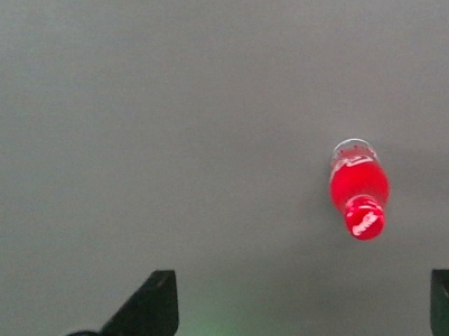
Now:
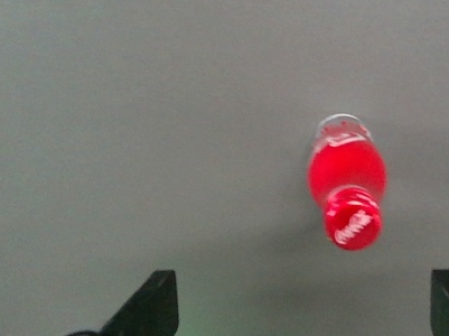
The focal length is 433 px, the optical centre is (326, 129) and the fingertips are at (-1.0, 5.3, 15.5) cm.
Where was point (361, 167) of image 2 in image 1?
[369, 181]
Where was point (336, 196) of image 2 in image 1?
[351, 202]
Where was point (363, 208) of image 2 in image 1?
[372, 210]
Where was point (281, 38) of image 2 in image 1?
[303, 79]
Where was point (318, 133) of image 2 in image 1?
[335, 155]
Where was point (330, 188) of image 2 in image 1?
[347, 197]
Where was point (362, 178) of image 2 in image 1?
[370, 189]
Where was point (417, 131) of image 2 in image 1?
[415, 152]
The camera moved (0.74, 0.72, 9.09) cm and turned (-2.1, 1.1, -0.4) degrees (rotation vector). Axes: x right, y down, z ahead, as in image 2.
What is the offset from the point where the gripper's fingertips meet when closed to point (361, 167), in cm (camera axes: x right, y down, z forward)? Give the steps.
Same point in image 1: (369, 181)
Lens distortion: small
Without the rotation = (369, 181) rotated by (2.1, -1.1, 0.4) degrees = (360, 165)
Disparity in y = 165 − 167 = -2 px, too small to triangulate
Depth ≈ 24.3 cm
Right of the camera = (x − centre x) × depth ÷ focal length = (361 − 326) × 24.3 ÷ 433 = 2.0 cm
Down from the camera = (y − centre y) × depth ÷ focal length = (167 − 129) × 24.3 ÷ 433 = 2.1 cm
From the fingertips = (right, down, depth) − fingertips = (2.0, 2.1, 24.3) − (-1.0, 5.3, 15.5) = (3.0, -3.2, 8.8) cm
Between the fingers? no
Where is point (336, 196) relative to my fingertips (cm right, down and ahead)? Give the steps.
Same point in image 1: (351, 202)
Lens distortion: small
Without the rotation = (351, 202) rotated by (2.1, -1.1, 0.4) degrees = (342, 186)
Disparity in y = 186 − 196 = -10 px
Pixels from centre = 186 − 129 = 57 px
Depth = (focal length × move down − pixels from centre × move ahead) ÷ disparity = (433 × 0.72 − 57 × 9.09) ÷ (-10) = (311.76 − 518.13) ÷ (-10) = -206.37 ÷ (-10) = 20.6 cm
Right of the camera = (x − centre x) × depth ÷ focal length = (336 − 326) × 20.6 ÷ 433 = 0.5 cm
Down from the camera = (y − centre y) × depth ÷ focal length = (196 − 129) × 20.6 ÷ 433 = 3.2 cm
From the fingertips = (right, down, depth) − fingertips = (0.5, 3.2, 20.6) − (-1.0, 5.3, 15.5) = (1.5, -2.1, 5.1) cm
Between the fingers? no
